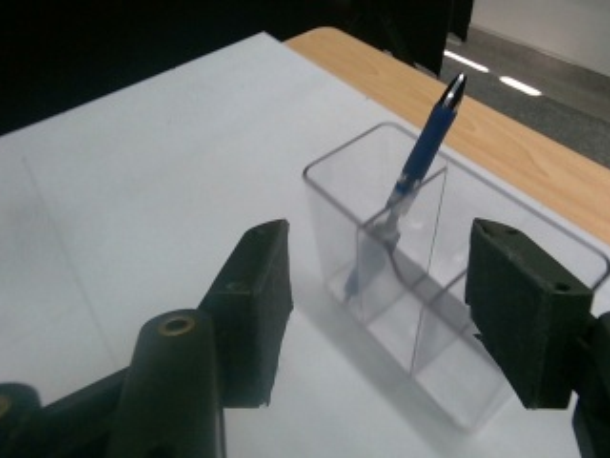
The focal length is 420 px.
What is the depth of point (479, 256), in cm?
9.4
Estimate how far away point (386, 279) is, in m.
0.187
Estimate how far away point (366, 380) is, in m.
0.235
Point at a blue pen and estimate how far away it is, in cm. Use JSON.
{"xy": [368, 268], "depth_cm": 19.4}
